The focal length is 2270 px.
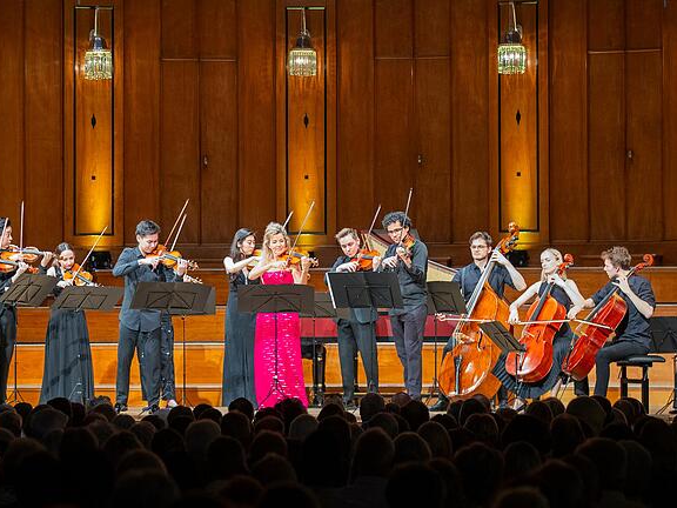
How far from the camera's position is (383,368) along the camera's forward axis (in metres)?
19.5

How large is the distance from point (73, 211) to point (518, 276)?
9258 millimetres

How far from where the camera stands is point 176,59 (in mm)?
25302

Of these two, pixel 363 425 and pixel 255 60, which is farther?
pixel 255 60

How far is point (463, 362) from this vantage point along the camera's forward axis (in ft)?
52.7

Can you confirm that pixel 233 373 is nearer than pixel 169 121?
Yes

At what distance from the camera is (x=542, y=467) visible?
619 cm

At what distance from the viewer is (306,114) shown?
25155mm

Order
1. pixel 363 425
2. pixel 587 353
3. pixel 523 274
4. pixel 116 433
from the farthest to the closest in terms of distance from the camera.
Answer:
pixel 523 274, pixel 587 353, pixel 363 425, pixel 116 433

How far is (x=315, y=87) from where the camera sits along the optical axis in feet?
82.7

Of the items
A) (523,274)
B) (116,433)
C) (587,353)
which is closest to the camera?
(116,433)

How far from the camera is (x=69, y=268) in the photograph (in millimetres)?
18705

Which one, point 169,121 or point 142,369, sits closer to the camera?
point 142,369

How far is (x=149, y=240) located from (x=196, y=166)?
30.5ft

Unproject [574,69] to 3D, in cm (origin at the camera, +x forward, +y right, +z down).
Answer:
(2505, 260, -203)

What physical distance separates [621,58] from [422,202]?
8.88ft

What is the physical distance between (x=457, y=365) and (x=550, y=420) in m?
6.48

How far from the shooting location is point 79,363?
16941mm

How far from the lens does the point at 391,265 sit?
1650cm

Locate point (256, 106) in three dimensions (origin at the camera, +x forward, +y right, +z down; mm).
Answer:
(25260, -909, -1641)

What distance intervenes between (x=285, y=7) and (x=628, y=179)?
13.9 ft

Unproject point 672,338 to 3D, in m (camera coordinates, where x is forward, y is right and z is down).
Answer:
(15.34, 2.26, 0.57)

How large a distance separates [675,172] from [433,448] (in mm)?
16829
